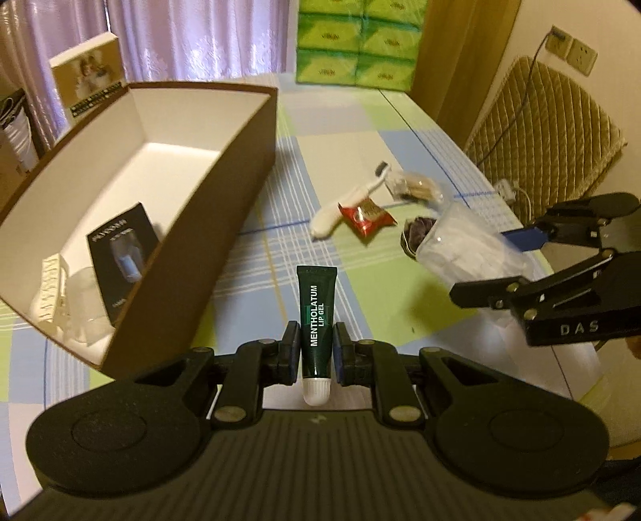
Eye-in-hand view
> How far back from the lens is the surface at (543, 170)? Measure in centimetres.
65.6 centimetres
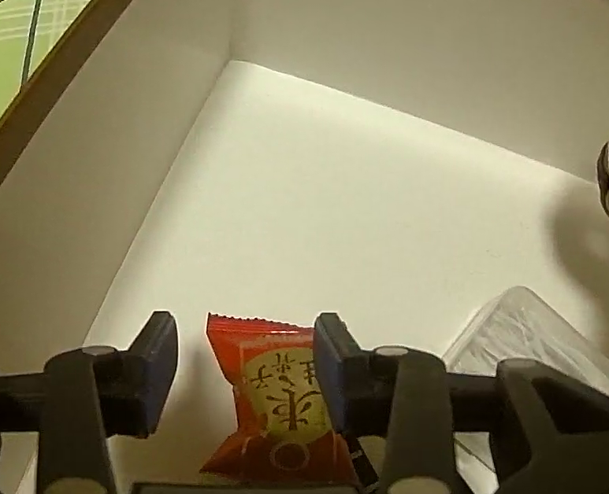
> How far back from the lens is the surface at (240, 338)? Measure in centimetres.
20.7 centimetres
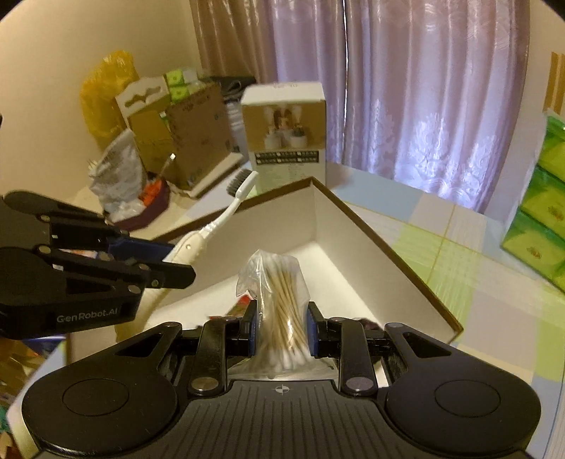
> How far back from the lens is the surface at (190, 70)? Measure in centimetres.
104.9 centimetres
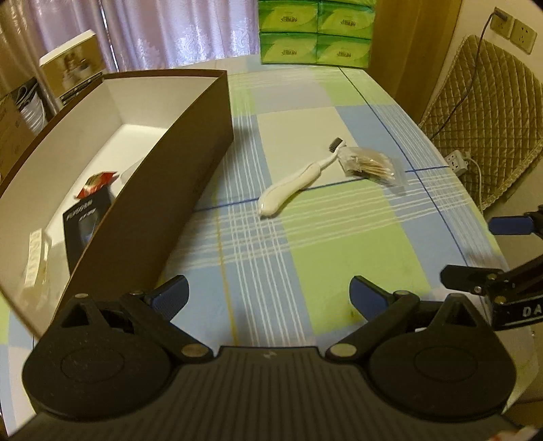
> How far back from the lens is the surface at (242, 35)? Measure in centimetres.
112.5 centimetres
